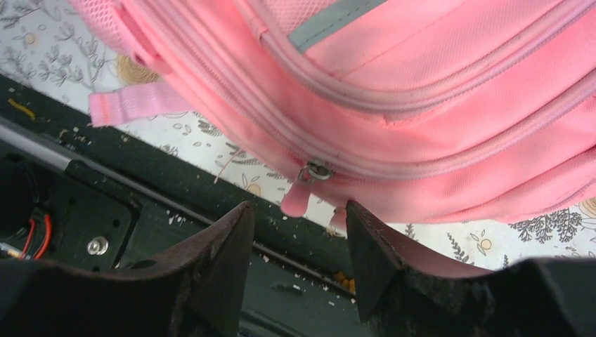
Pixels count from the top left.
What distance separates the bag at column 412, row 104 from the camera? Roughly 11 cm.
Which way to the bag at column 412, row 104 from the tool tip, left or right? Right, as far as I can tell.
